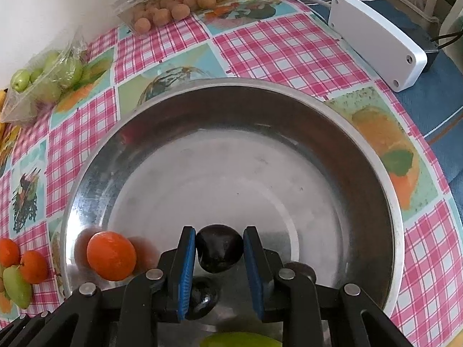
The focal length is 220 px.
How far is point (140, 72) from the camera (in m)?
0.21
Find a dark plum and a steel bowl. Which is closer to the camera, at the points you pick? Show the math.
Dark plum: pixel (218, 243), depth: about 11.0 cm
Steel bowl: pixel (236, 152), depth: about 15.6 cm
Comparison: 11.0 < 15.6
Closer: dark plum
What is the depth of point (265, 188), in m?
0.14
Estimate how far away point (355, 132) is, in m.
0.11
